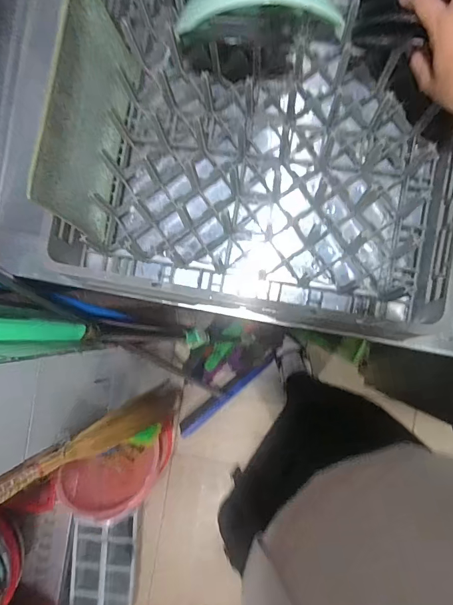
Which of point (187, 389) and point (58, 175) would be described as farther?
point (187, 389)

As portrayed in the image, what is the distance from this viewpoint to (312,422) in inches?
43.75

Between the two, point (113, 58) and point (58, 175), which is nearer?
point (58, 175)

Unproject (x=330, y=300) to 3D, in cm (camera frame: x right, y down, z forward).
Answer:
(14.5, -0.1, 56.3)

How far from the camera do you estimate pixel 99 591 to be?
1.266 metres

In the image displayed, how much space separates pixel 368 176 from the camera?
1.846 ft

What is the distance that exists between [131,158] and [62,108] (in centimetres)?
14.1

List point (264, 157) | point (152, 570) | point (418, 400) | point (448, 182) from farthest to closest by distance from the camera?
point (152, 570) > point (418, 400) > point (264, 157) > point (448, 182)

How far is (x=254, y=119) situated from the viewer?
1.942ft

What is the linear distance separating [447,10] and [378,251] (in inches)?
10.53

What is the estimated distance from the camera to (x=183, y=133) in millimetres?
607

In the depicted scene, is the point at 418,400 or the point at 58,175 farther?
the point at 418,400

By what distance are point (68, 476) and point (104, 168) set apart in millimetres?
986

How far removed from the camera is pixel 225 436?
1402 mm

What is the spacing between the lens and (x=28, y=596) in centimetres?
142.5

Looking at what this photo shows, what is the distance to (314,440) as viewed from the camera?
1.095 metres

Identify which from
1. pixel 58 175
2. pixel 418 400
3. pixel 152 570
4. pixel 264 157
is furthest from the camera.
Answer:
pixel 152 570

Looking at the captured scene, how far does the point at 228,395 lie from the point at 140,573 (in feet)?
2.411

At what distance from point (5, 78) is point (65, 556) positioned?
130.5 centimetres

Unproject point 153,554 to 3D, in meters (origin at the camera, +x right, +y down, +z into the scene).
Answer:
(-0.266, 0.918, 1.377)

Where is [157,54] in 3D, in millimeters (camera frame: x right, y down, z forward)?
(-101, -361, 613)

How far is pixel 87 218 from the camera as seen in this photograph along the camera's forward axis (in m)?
0.536

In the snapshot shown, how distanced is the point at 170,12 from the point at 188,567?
1.563 metres
